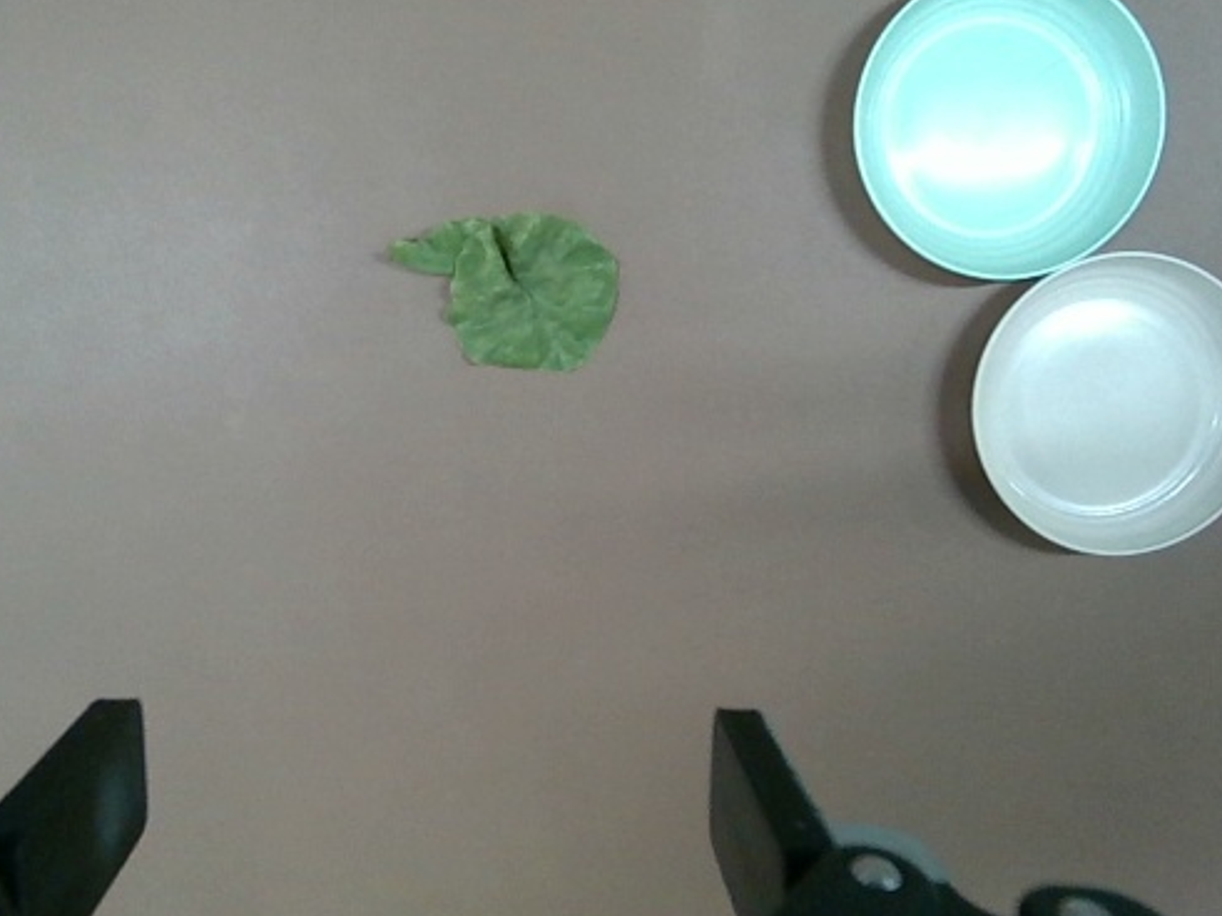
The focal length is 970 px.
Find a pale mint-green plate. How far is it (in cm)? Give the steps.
Position in the image: (1011, 105)
Endpoints: (854, 119), (1163, 119)
Apparent span = 1163 - 854 = 309 px
Real span: about 19.8 cm
Depth = focal length * real span / apparent span = 970 * 19.8 / 309 = 62.2 cm
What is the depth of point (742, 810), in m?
0.130
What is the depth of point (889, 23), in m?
0.603
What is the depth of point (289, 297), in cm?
63.8
